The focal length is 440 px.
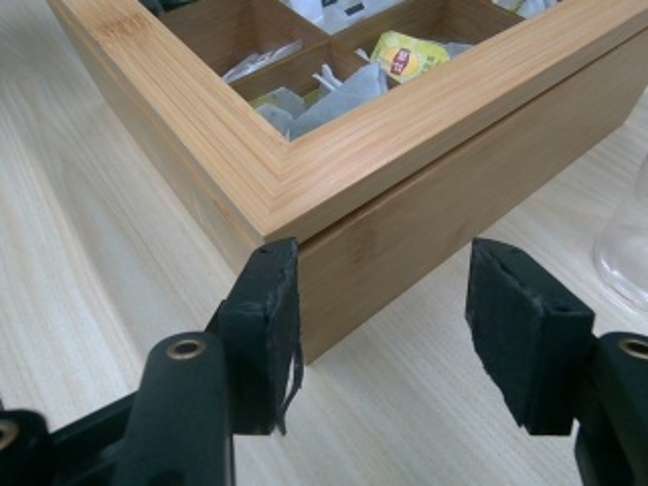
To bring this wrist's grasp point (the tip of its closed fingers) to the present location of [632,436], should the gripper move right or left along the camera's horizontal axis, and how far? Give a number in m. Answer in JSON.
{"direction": "right", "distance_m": 0.023}

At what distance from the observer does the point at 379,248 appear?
0.495ft

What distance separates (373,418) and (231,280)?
8.9 centimetres

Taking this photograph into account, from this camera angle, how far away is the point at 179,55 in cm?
15.1

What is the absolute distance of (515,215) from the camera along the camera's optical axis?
21.6 centimetres

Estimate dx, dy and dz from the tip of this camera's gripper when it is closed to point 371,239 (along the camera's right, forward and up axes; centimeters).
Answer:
(0.1, 3.1, 0.7)

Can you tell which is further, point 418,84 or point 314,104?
point 314,104

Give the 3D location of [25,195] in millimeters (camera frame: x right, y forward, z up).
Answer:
(-166, 252, 27)

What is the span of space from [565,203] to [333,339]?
0.456ft

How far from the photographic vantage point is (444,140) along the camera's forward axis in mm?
129

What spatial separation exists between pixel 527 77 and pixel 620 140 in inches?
5.73

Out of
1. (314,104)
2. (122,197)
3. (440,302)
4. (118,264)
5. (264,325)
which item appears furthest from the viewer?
(122,197)

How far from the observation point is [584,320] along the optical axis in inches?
2.60

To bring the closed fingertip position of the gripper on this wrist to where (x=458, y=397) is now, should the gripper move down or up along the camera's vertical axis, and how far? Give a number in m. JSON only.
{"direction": "down", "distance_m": 0.054}

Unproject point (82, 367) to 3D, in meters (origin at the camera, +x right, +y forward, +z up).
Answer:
(-0.102, 0.191, -0.053)

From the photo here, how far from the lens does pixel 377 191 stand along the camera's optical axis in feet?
0.407

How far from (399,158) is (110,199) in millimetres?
185

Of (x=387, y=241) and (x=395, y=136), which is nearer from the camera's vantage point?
(x=395, y=136)

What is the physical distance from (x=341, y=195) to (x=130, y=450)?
79 mm

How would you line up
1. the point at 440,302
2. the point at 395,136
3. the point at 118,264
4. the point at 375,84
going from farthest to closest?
1. the point at 118,264
2. the point at 440,302
3. the point at 375,84
4. the point at 395,136

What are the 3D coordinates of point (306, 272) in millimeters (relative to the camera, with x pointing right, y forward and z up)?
(-5, 131, -9)

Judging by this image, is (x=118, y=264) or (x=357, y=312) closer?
(x=357, y=312)

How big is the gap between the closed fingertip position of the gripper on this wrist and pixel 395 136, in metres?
0.039

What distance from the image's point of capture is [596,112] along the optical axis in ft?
0.662

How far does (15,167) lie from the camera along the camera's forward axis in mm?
266

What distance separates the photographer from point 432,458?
15.8cm

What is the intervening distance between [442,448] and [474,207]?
9.6 centimetres
